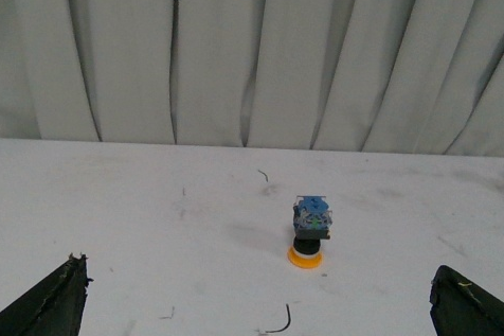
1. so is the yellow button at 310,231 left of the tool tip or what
No
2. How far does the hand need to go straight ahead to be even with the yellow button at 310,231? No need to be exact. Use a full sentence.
The axial distance from the jaws to the yellow button at 310,231 is 27 cm.
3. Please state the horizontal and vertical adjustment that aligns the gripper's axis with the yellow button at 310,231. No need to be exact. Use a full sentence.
To center the yellow button at 310,231 on the tool axis, the gripper moves 9 cm to the right and 20 cm down.
